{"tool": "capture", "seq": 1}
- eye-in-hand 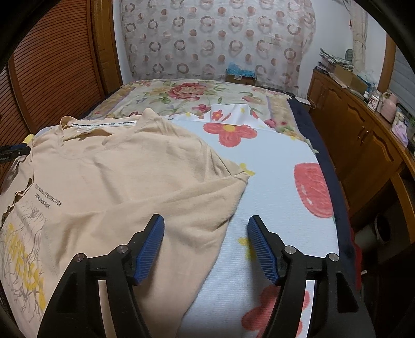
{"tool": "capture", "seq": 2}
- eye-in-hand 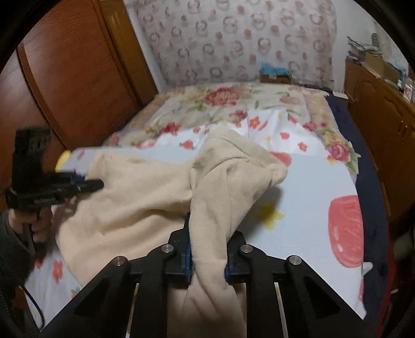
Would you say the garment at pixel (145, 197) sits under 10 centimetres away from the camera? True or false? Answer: false
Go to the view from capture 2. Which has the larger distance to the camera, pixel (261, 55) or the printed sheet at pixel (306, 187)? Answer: Pixel (261, 55) is more distant.
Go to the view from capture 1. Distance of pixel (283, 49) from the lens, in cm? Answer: Looks like 116.6 centimetres.
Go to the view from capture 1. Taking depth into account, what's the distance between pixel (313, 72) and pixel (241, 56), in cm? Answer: Roughly 88.5 centimetres.
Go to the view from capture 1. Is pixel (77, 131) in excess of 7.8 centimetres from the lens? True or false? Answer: true
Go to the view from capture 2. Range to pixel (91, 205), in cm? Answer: It's roughly 16.6 centimetres from the lens.
